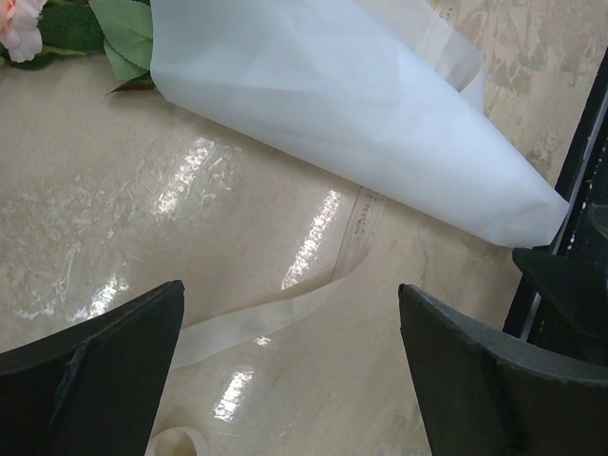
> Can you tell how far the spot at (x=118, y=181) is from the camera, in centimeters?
24.5
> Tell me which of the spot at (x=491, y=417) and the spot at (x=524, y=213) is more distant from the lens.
spot at (x=524, y=213)
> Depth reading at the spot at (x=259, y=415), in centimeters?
27.1
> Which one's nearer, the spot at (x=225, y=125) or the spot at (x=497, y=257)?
spot at (x=225, y=125)
